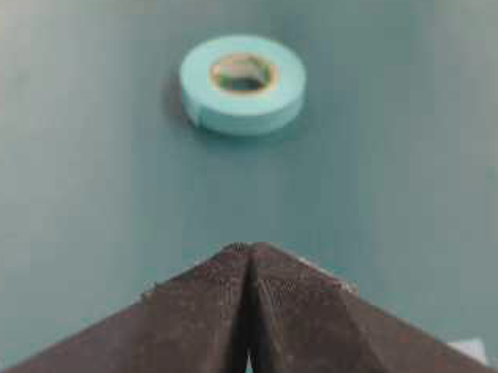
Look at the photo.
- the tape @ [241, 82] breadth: 0.052 meters
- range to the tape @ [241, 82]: 0.437 meters
